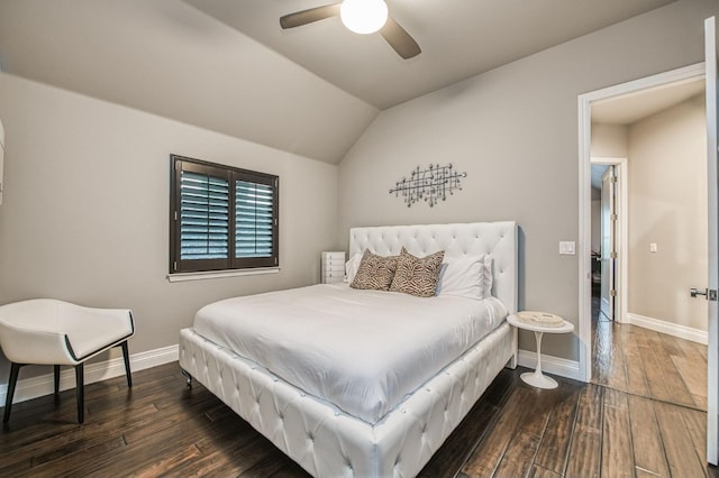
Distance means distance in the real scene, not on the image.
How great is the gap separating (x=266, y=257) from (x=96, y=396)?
1964mm

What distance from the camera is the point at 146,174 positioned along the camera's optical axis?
9.40ft

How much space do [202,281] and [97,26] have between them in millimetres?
2248

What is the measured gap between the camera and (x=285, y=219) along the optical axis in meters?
4.04

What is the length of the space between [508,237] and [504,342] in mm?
952

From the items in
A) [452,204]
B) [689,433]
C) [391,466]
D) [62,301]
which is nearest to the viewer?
[391,466]

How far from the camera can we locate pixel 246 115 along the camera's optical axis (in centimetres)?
333

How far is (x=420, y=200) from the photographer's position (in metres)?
3.68

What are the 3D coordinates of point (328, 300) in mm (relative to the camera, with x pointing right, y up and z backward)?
(-252, -499, -2508)

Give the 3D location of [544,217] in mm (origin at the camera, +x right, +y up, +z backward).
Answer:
(1687, 200, -2811)

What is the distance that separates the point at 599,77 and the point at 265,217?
3.56 m

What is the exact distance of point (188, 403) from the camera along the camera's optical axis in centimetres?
225

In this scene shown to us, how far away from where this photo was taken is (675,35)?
224cm

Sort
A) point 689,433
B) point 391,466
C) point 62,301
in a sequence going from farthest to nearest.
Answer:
point 62,301, point 689,433, point 391,466

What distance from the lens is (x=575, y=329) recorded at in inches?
104

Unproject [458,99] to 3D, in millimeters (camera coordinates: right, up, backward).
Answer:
(1087, 1529, -3367)

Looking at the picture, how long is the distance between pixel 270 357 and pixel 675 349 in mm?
4182

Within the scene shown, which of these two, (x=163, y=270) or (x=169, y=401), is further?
(x=163, y=270)

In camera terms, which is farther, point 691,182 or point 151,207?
point 691,182

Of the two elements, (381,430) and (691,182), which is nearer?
(381,430)

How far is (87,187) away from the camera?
257cm

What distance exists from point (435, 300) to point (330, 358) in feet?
4.32

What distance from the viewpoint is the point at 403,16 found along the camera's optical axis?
235cm
